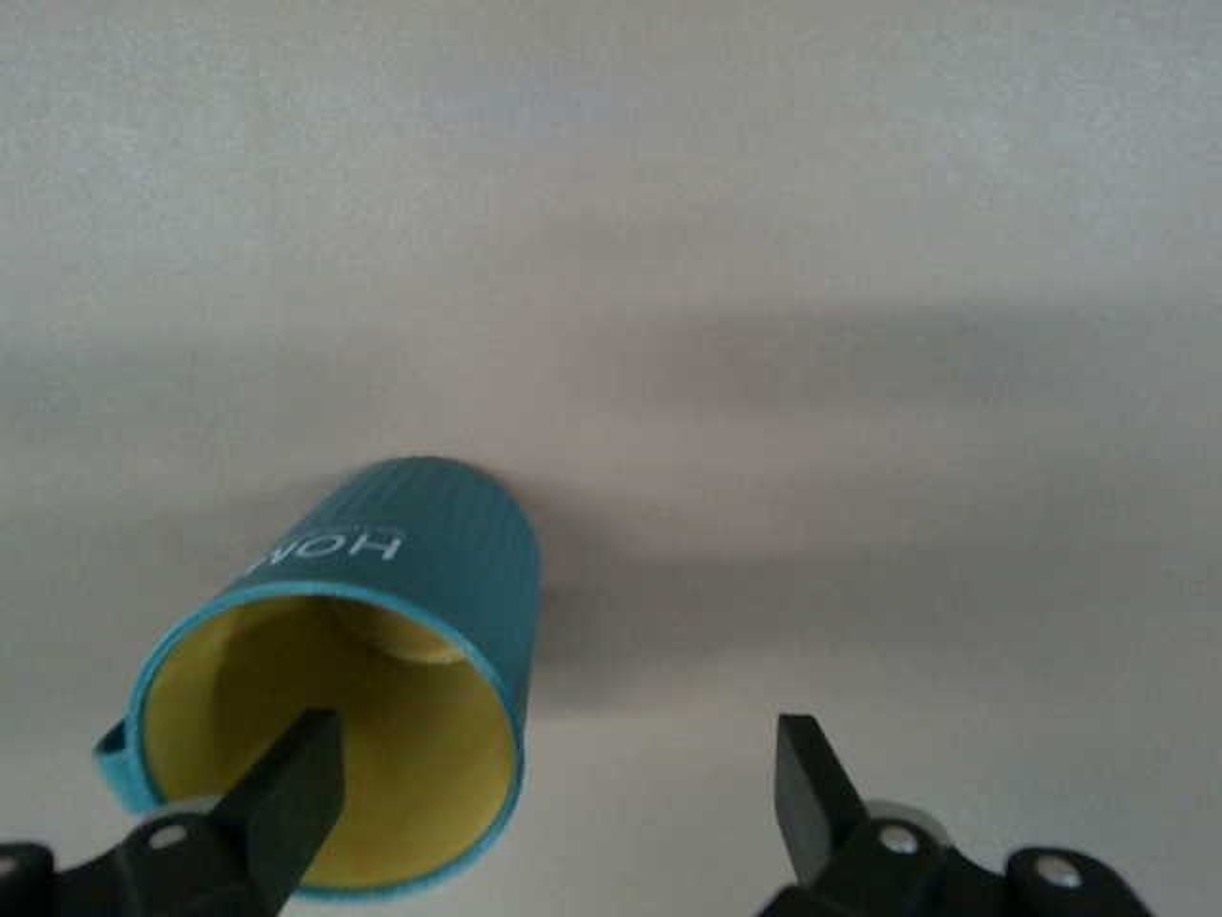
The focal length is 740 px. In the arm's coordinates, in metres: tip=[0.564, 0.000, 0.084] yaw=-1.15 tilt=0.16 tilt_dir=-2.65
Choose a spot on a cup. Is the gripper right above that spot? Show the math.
Cup: at (371, 644)
Going straight down, the gripper lands at: (577, 568)
Gap right in the image ≈ -0.071 m
Gap up in the image ≈ -0.026 m
Image right, in the arm's axes = (cos(yaw), sin(yaw)) = (cos(-1.15), sin(-1.15)) = (0.408, -0.913)
Image up, in the arm's axes = (-sin(yaw), cos(yaw)) = (0.913, 0.408)
Move = gap right · image right + gap up · image up = -0.071 · (0.408, -0.913) + (-0.026) · (0.913, 0.408) = (-0.053, 0.054) m
New position = tip + move = (0.564, 0.000) + (-0.053, 0.054) = (0.511, 0.054) m
Distance to move = √((-0.053)² + 0.054²) = 0.076 m
Lined up (within 0.02 m)? 0.076 ≥ 0.02, so no
